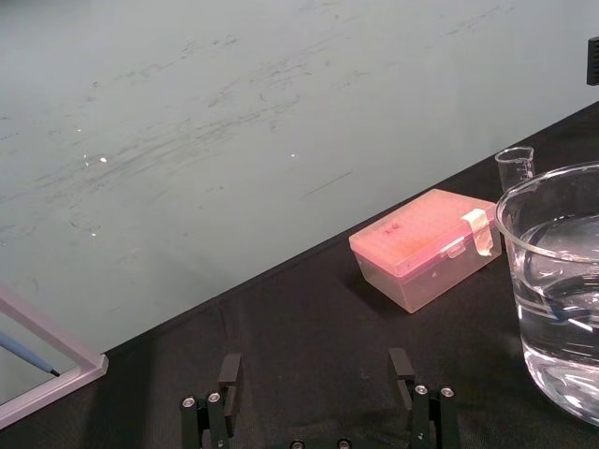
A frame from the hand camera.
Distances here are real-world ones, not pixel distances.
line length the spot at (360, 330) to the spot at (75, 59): 0.53 m.
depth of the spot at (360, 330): 0.31 m.
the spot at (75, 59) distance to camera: 0.51 m.
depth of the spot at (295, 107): 0.65 m.
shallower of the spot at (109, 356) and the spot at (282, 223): The spot at (109, 356).
